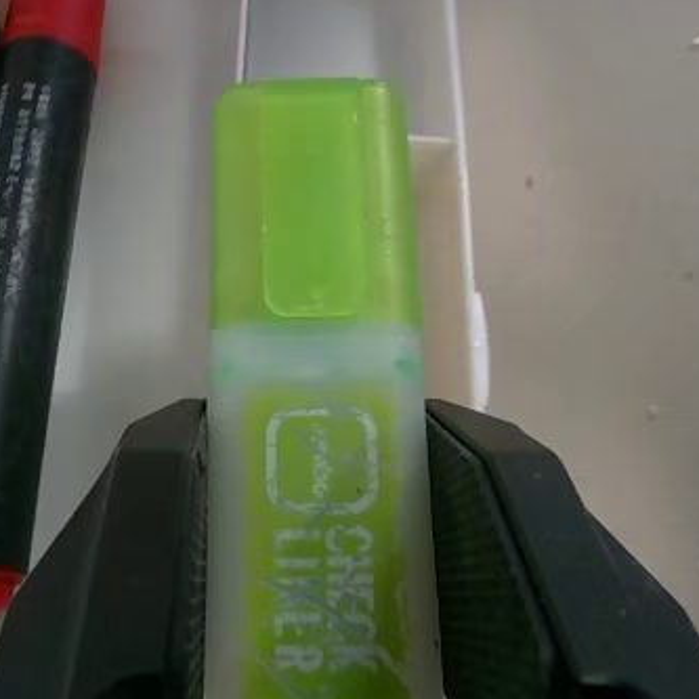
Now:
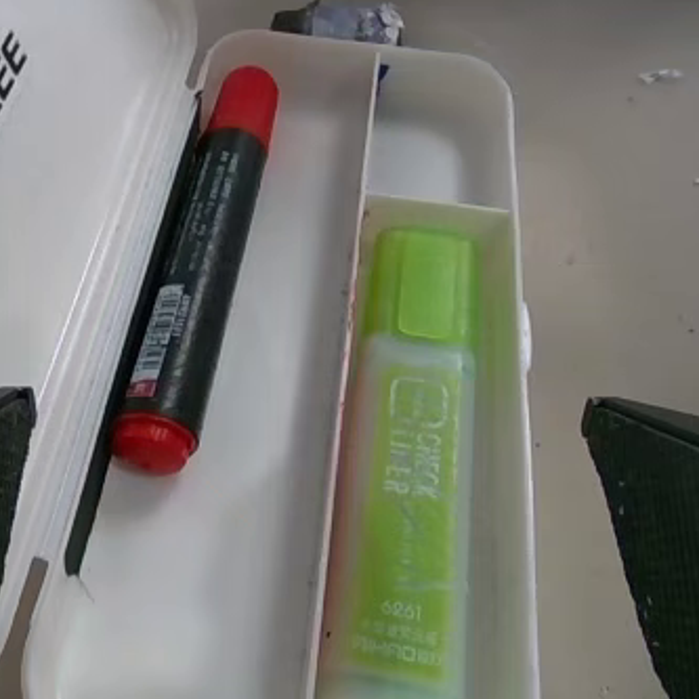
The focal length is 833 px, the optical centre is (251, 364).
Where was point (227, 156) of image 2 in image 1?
[33, 90]
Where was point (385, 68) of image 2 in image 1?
out of view
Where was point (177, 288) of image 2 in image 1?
out of view
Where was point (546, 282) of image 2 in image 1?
[507, 229]
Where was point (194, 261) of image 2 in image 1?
out of view
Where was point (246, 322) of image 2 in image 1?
[91, 344]
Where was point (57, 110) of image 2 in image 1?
out of view
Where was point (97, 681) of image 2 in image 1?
out of view
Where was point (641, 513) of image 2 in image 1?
on the gripper
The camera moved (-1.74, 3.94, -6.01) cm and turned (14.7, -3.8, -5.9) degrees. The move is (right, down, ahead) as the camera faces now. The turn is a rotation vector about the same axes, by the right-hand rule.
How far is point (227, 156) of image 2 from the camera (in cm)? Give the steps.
Match in image 1: (33, 90)
Lens distortion: small
Without the rotation = (33, 90) rotated by (-14.7, 3.8, 5.9) degrees = (117, 298)
Disparity in y = 298 − 156 = 142 px
Pixels from centre = 298 − 364 = -66 px
Depth = (focal length × move down − pixels from centre × move ahead) / disparity = (833 × 3.94 − (-66) × (-6.01)) / 142 = (3282.02 − 396.66) / 142 = 2885.36 / 142 = 20.3 cm
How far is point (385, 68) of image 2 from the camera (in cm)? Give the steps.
Match in image 1: out of view, so can't triangulate
Estimated depth ≈ 23.2 cm
